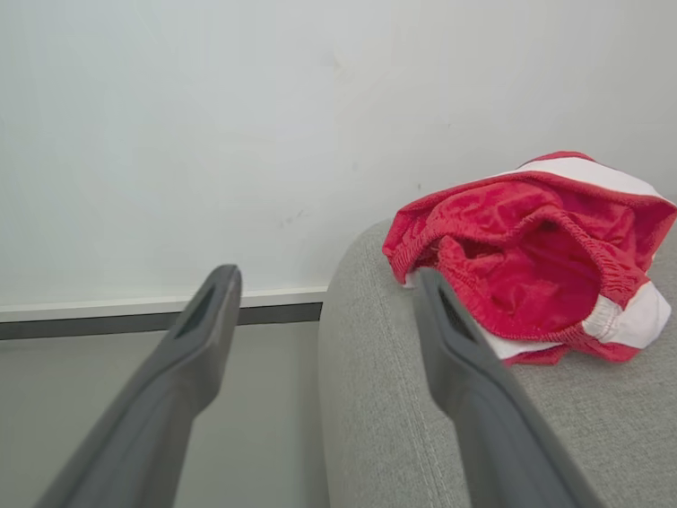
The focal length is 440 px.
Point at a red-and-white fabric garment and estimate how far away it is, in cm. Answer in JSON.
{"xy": [538, 236], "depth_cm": 26.1}
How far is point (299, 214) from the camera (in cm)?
66.3
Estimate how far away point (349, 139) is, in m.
0.608
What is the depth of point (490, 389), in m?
0.073
